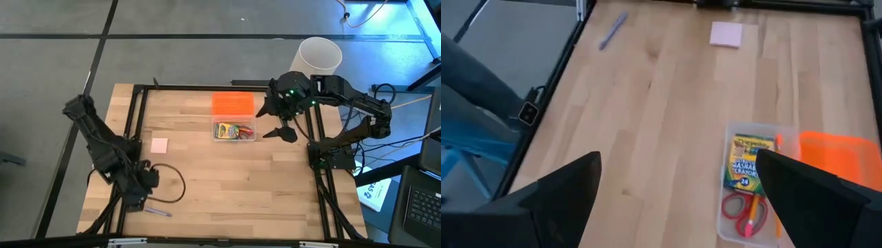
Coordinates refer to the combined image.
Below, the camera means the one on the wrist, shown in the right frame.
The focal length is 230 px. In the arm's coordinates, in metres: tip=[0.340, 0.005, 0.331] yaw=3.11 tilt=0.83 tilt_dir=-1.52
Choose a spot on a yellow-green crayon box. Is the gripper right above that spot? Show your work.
Yellow-green crayon box: pixel (743, 162)
Spot straight below the gripper: (681, 216)
Offset right in the picture ≈ 0.114 m
Offset up in the picture ≈ 0.087 m
Picture right, in the arm's axes = (cos(yaw), sin(yaw)) = (cos(3.11), sin(3.11)) = (-1.000, 0.032)
Picture up, in the arm's axes = (-sin(yaw), cos(yaw)) = (-0.032, -1.000)
Move = offset right × picture right + offset up × picture up = 0.114 × (-1.000, 0.032) + 0.087 × (-0.032, -1.000) = (-0.117, -0.083) m
Goal = tip + move = (0.340, 0.005) + (-0.117, -0.083) = (0.223, -0.078) m
Distance to move = √((-0.117)² + (-0.083)²) = 0.143 m
Lined up (within 0.02 m)? 0.143 ≥ 0.02, so no
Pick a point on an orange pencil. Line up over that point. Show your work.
Orange pencil: pixel (752, 211)
Spot straight below the gripper: (681, 216)
Offset right in the picture ≈ 0.124 m
Offset up in the picture ≈ 0.005 m
Picture right, in the arm's axes = (cos(yaw), sin(yaw)) = (cos(3.11), sin(3.11)) = (-1.000, 0.032)
Picture up, in the arm's axes = (-sin(yaw), cos(yaw)) = (-0.032, -1.000)
Move = offset right × picture right + offset up × picture up = 0.124 × (-1.000, 0.032) + 0.005 × (-0.032, -1.000) = (-0.124, -0.001) m
Goal = tip + move = (0.340, 0.005) + (-0.124, -0.001) = (0.216, 0.004) m
Distance to move = √((-0.124)² + (-0.001)²) = 0.124 m
Already lined up (within 0.02 m)? 0.124 ≥ 0.02, so no
